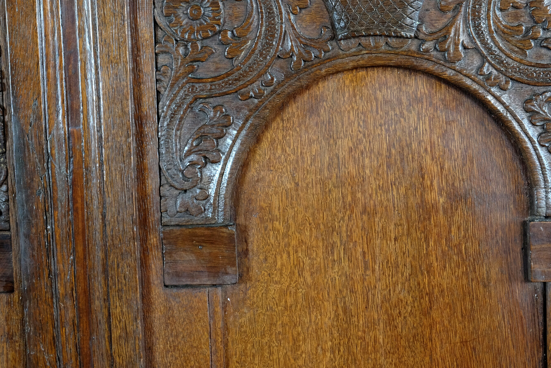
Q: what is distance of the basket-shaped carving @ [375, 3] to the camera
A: The basket-shaped carving @ [375, 3] sits about 619 millimetres away.
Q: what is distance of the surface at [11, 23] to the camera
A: The surface at [11, 23] sits about 625 millimetres away.
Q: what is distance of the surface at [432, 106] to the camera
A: The surface at [432, 106] sits about 639 millimetres away.
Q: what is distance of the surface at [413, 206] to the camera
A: The surface at [413, 206] sits about 642 millimetres away.
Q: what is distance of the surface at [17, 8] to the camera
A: The surface at [17, 8] sits about 623 millimetres away.
